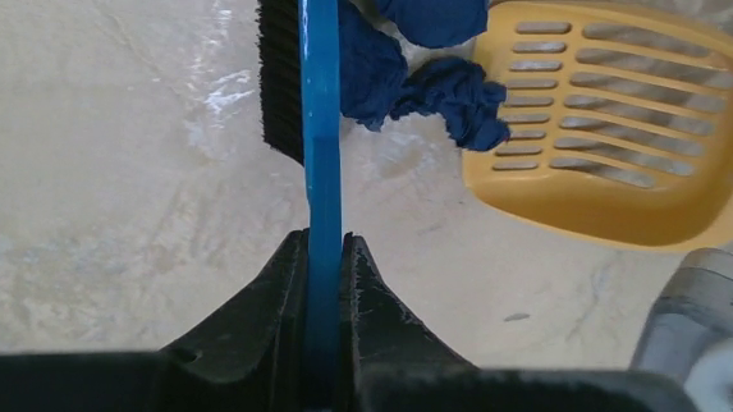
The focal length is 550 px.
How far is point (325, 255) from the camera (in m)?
0.12
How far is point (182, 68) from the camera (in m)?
0.22
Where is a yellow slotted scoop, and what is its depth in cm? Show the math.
Position in the image: (626, 136)
Opposite edges: (670, 250), (692, 22)
Apparent size = √((692 - 670)² + (250 - 22)²) = 229 px
True size ≈ 9.6 cm
Depth = focal length · true size / apparent size = 550 · 9.6 / 229 = 23.1 cm
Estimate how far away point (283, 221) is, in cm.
26.9
